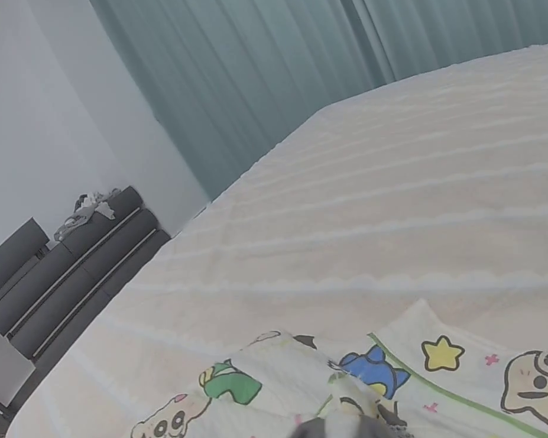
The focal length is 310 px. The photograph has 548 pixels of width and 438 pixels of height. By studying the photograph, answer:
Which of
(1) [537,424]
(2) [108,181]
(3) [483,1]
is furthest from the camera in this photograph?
(2) [108,181]

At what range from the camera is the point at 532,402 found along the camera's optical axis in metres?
0.082

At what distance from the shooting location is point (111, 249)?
1844 mm

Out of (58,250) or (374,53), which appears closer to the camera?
(374,53)

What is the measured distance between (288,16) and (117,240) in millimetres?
1606

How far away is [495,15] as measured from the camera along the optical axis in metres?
0.970

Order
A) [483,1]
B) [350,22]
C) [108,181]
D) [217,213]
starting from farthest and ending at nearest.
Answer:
[108,181]
[350,22]
[483,1]
[217,213]

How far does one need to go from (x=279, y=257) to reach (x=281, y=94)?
5.220 ft

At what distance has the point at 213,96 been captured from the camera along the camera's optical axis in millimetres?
1934

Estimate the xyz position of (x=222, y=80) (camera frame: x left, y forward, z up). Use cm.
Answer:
(33.0, 184.4, 84.4)

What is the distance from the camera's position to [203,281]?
38.6 cm

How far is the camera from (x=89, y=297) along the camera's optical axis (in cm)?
169.7

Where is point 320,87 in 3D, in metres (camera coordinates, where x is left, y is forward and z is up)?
(-0.232, 1.598, 0.714)

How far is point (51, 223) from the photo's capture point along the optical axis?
6.222 feet

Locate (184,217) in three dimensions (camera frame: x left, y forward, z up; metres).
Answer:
(0.667, 2.300, 0.021)

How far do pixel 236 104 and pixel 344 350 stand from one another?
192.6 centimetres

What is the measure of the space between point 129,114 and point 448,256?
232.0 centimetres

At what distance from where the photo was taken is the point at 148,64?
78.38 inches

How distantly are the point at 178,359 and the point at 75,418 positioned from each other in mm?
163

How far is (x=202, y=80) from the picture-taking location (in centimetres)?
190.1

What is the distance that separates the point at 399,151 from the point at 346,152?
13.6cm

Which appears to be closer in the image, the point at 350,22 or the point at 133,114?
the point at 350,22

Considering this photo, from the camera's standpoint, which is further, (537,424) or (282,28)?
(282,28)
